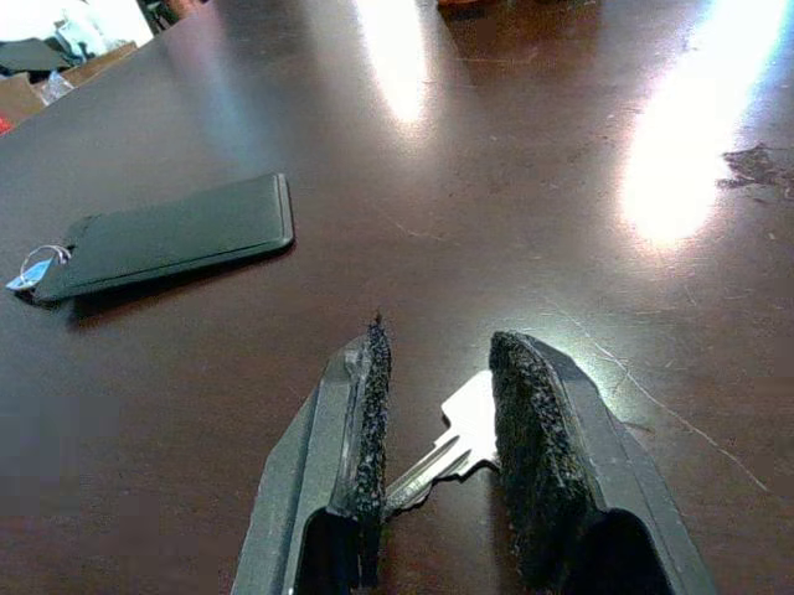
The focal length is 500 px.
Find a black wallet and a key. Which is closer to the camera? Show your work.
Black wallet: at (166, 234), depth: about 22.6 cm
Key: at (455, 445), depth: about 13.0 cm
Comparison: 13.0 < 22.6
Answer: key
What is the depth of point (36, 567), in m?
0.132
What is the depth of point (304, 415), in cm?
8.1
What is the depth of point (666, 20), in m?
0.293
